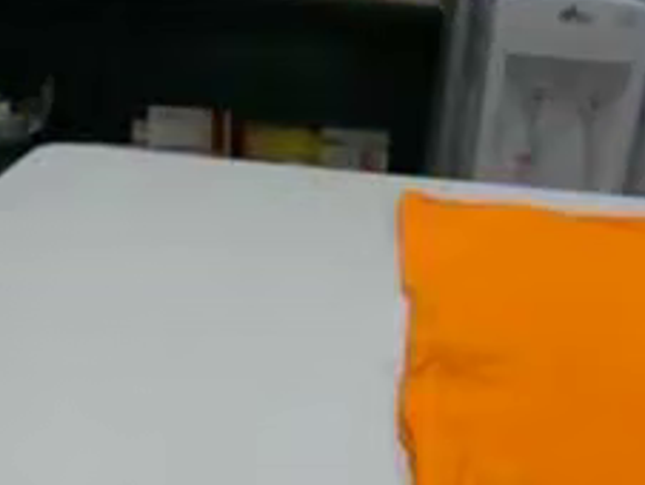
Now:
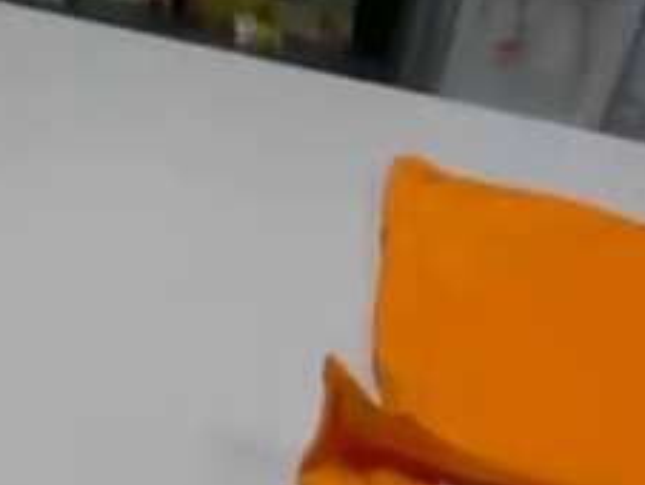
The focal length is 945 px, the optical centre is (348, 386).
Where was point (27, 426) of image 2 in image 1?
[223, 367]
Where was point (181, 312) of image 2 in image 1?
[302, 311]
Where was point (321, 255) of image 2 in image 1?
[388, 277]
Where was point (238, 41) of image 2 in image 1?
hidden
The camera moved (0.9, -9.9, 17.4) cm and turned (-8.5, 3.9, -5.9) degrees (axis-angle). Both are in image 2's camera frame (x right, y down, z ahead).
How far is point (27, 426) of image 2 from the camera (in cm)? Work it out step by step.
Same point in image 1: (223, 367)
Lens distortion: small
Corrected for the turn = (223, 367) rotated by (8.5, -3.9, 5.9) degrees = (164, 208)
Disparity in y = 208 - 426 = -218 px
Pixels from centre = 208 - 386 = -178 px
Depth = (focal length · move down - pixels from centre · move ahead) / disparity = (945 · (-9.9) - (-178) · 17.4) / (-218) = (-9355.5 - (-3097.2)) / (-218) = -6258.3 / (-218) = 28.7 cm
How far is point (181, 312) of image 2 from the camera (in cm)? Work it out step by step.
Same point in image 1: (302, 311)
Lens distortion: small
Corrected for the turn = (302, 311) rotated by (8.5, -3.9, 5.9) degrees = (251, 159)
Disparity in y = 159 - 312 = -153 px
Pixels from centre = 159 - 386 = -227 px
Depth = (focal length · move down - pixels from centre · move ahead) / disparity = (945 · (-9.9) - (-227) · 17.4) / (-153) = (-9355.5 - (-3949.8)) / (-153) = -5405.7 / (-153) = 35.3 cm
